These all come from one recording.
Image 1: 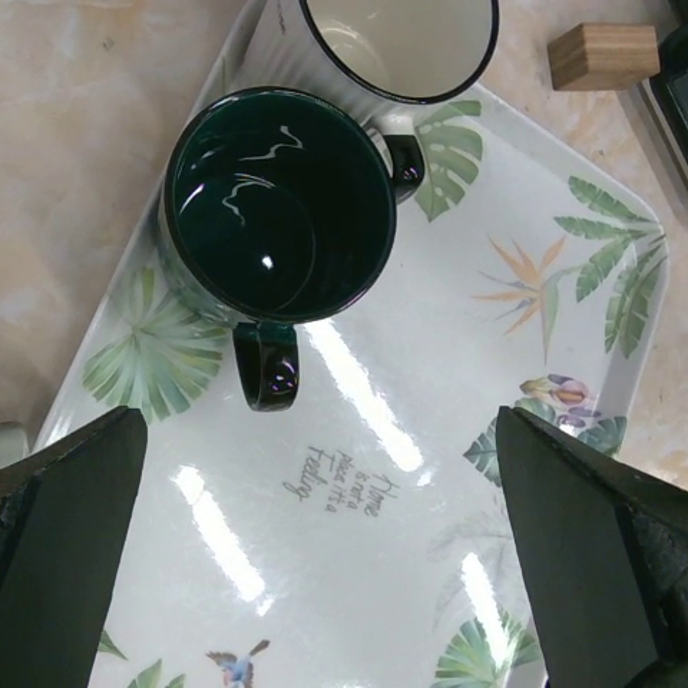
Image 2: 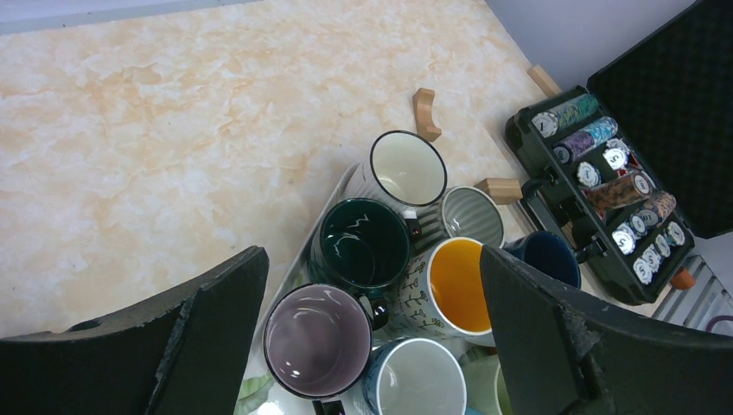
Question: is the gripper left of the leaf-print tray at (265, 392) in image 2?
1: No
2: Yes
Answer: 1

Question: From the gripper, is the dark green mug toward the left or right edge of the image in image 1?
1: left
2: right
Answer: 1

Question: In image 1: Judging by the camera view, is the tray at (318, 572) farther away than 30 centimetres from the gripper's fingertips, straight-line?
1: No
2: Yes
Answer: 1

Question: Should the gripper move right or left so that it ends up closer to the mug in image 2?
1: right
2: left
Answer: 1

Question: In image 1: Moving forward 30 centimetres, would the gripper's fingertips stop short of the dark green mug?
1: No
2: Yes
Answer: 1

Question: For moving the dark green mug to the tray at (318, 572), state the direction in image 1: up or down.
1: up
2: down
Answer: 2

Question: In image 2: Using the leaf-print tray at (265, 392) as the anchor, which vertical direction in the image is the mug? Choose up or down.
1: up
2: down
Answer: 1

